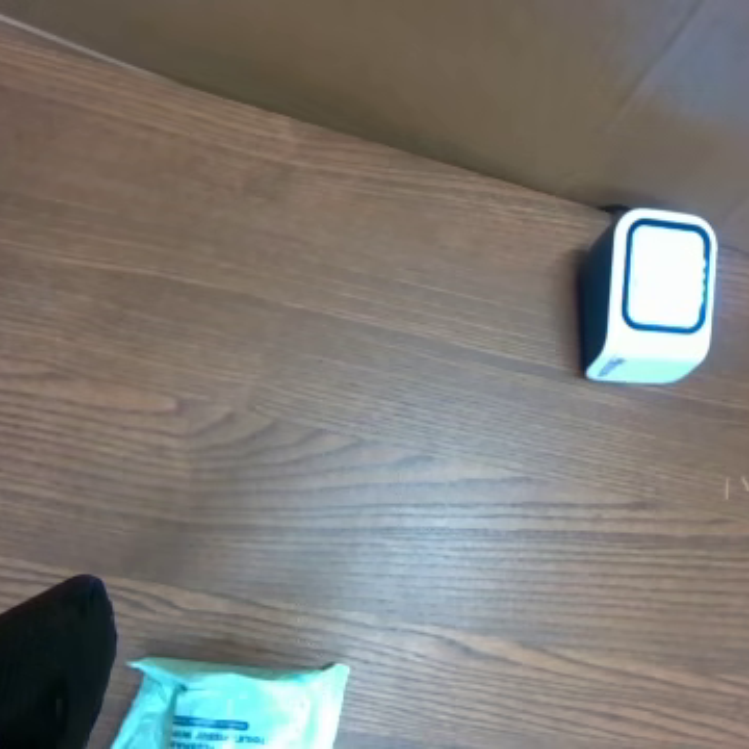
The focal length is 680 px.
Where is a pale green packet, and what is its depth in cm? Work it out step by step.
Pixel: (209, 706)
Edges: (134, 703), (340, 703)
Apparent size = 340 − 134 = 206 px
Actual size ≈ 12.4 cm
Depth = focal length × actual size / apparent size = 680 × 12.4 / 206 = 40.9 cm
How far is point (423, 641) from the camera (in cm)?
47.0
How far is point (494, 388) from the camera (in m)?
0.541
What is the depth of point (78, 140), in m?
0.512
